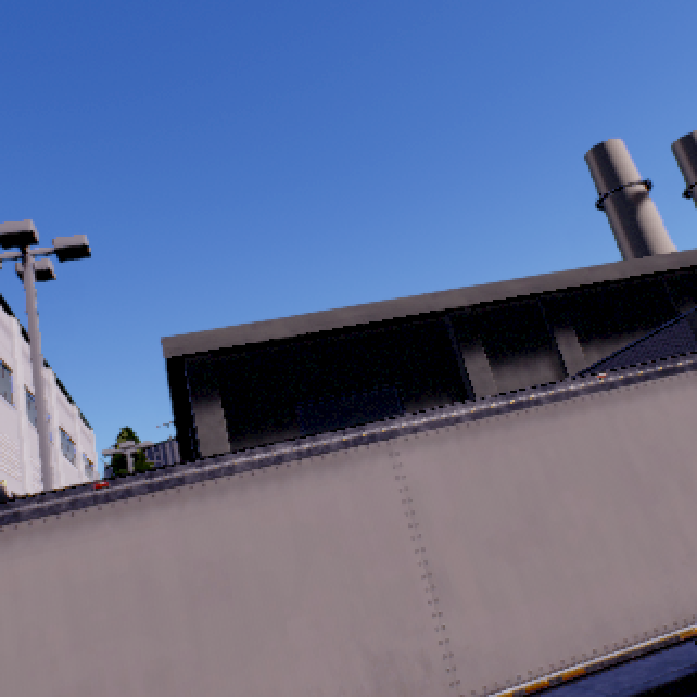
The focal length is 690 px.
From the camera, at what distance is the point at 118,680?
6.28 meters

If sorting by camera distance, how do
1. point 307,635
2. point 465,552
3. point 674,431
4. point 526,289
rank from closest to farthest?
point 307,635 → point 465,552 → point 674,431 → point 526,289

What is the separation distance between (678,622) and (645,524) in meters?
0.97

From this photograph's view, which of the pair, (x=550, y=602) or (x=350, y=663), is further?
(x=550, y=602)

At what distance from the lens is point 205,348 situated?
943 inches

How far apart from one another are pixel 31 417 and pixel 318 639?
28.8 meters

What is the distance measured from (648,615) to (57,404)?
121 feet

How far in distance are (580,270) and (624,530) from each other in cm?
2195

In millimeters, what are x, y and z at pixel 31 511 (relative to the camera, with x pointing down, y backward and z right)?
(1458, -6520, -2895)

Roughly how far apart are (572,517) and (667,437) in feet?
5.18

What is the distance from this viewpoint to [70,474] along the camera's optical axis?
39901mm

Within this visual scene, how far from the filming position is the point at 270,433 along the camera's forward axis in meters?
24.5

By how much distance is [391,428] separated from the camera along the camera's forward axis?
7419 millimetres

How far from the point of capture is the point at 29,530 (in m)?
6.48

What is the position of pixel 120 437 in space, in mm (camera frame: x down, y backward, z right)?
(4917, -40371, -13018)

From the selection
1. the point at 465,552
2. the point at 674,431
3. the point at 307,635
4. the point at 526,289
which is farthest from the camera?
the point at 526,289

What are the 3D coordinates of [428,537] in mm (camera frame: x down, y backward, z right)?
(1860, -7170, 808)

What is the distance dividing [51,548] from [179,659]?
1515 millimetres

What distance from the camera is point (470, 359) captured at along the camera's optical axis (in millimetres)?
26304

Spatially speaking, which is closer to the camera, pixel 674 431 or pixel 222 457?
pixel 222 457

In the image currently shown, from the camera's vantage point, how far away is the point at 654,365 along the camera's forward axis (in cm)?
834

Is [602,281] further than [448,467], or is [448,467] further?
[602,281]

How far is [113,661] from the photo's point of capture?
6314mm
